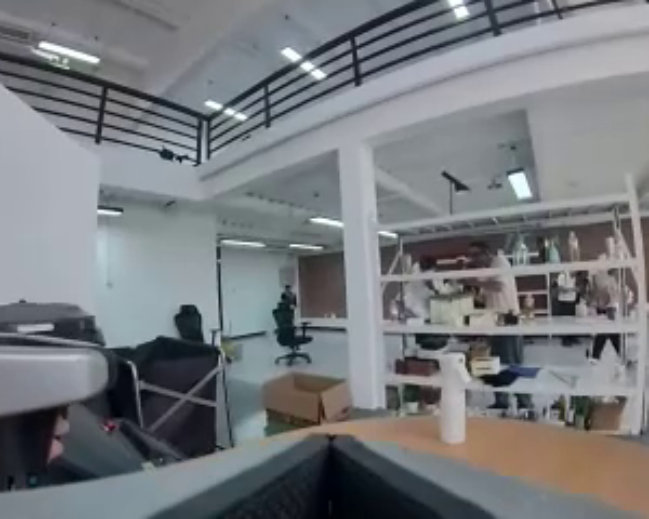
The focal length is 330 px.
Input: So how far away from us is point (364, 228) in this picture?
Output: 2.64 m.
Input: Let me check the distance from point (213, 104) to point (606, 124).
Output: 7.57 m.
Input: what is distance of point (606, 124) to the camera
Output: 2.44 m.
Input: Which is farther out, point (130, 331) or point (195, 230)?
Output: Point (195, 230).
Input: Does point (191, 383) appear deeper in the image than point (180, 351)? Answer yes or no.
Output: No.
Input: From the camera's point of view, is point (213, 104) more than 17 m away? Answer yes or no.
Output: No.
